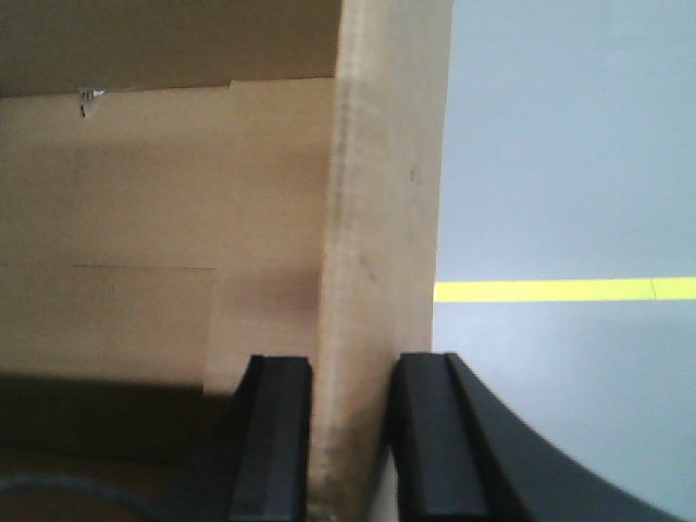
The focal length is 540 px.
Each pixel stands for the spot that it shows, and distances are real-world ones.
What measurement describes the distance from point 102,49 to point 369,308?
1.001 ft

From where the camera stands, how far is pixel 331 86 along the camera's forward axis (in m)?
0.356

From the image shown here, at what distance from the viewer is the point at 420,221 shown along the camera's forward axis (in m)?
0.152

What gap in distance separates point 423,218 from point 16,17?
0.270m

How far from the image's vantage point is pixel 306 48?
31.4 cm

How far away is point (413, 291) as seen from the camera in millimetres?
148

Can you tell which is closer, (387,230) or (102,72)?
(387,230)

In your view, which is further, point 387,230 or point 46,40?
point 46,40

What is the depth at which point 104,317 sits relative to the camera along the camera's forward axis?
14.28 inches

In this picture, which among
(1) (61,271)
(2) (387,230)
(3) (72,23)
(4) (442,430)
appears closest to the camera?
(4) (442,430)

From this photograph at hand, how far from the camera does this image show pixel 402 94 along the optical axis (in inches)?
4.58

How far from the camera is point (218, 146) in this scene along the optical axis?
14.29 inches

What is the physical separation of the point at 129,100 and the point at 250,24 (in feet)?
0.456

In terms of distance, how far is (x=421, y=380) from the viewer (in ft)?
0.315

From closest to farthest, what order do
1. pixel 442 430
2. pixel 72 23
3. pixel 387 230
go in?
pixel 442 430
pixel 387 230
pixel 72 23

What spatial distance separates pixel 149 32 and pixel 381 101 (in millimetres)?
260

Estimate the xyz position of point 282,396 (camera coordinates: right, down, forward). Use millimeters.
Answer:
(-11, 26, 91)

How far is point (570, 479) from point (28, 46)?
0.371 meters

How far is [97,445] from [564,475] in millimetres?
349

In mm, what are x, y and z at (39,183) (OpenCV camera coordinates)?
(-224, -44, 399)

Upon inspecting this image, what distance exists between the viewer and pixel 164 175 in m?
0.371

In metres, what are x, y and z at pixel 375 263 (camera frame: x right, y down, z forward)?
(0.005, 0.004, 0.096)

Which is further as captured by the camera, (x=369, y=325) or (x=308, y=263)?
(x=308, y=263)
